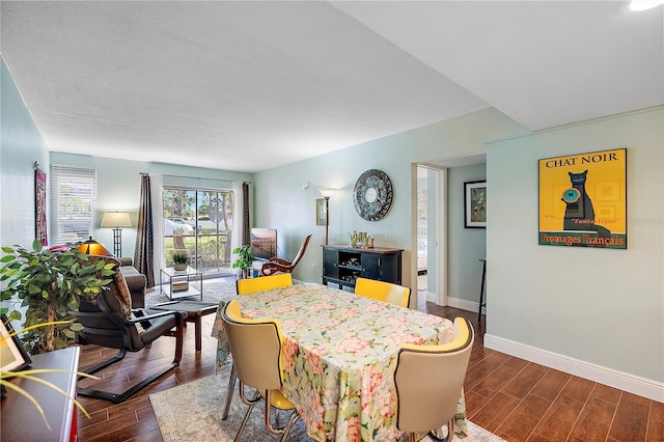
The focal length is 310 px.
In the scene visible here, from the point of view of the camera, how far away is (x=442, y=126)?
3621 millimetres

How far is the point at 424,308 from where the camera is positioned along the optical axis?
453cm

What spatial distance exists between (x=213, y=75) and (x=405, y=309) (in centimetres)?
233

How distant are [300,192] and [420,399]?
16.7ft

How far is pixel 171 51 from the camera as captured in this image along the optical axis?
7.07 feet

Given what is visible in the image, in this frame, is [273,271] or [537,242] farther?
[273,271]

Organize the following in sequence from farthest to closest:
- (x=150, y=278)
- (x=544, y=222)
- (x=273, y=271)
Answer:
(x=150, y=278), (x=273, y=271), (x=544, y=222)

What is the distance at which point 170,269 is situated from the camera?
222 inches

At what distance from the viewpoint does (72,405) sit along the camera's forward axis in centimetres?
103

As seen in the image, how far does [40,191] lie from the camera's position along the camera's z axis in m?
3.72

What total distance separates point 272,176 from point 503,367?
18.4 feet

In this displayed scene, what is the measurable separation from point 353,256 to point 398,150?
5.36 ft

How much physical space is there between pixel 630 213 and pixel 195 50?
3.46 meters

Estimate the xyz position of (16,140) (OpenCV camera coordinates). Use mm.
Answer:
(-2667, -679, 2600)

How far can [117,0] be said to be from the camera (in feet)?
5.43

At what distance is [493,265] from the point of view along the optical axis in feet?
10.5

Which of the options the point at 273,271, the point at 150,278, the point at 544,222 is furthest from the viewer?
the point at 150,278

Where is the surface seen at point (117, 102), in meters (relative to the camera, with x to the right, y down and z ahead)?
(-2.13, -1.18, 3.07)

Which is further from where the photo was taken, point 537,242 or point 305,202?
point 305,202

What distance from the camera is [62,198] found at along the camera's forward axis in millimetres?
5410

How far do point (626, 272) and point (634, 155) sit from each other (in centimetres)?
91

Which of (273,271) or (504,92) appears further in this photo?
(273,271)

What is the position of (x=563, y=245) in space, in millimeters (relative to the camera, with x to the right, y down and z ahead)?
(2045, 215, 2717)
